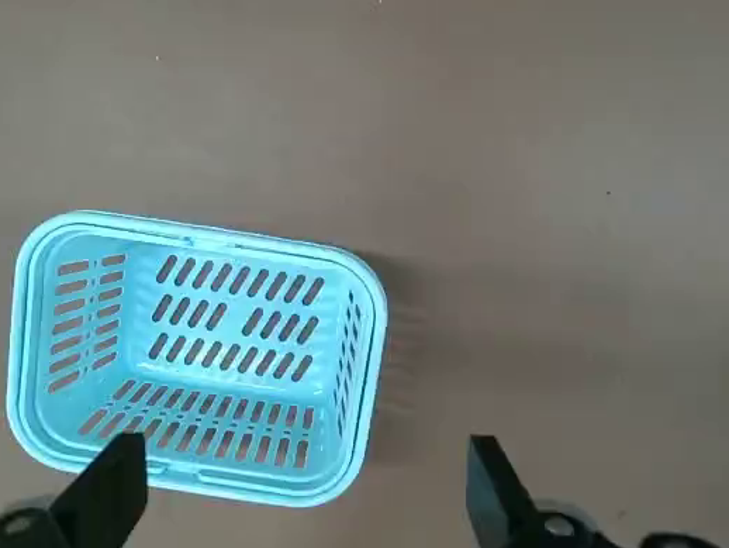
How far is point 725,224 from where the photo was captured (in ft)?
2.104

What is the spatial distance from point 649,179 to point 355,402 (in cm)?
42.5

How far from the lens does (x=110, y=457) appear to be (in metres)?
0.122

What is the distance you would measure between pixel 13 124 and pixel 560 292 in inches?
26.21

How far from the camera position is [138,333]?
0.641 m

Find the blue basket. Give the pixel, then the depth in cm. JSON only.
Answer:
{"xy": [199, 355], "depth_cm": 64.8}

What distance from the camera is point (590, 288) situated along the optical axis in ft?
2.126

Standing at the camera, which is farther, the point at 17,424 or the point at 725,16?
the point at 725,16

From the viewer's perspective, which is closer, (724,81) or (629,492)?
(724,81)

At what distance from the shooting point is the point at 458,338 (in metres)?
0.653

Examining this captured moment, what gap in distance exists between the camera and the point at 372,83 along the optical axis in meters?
0.611

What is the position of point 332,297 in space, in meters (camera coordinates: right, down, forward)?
(-0.038, 0.028, 0.640)

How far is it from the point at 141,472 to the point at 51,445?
422mm

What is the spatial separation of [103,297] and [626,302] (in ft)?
1.950

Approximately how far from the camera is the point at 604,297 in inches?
25.59

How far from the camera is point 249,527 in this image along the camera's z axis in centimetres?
67.9

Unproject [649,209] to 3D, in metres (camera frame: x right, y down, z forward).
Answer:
(0.326, -0.074, 0.637)
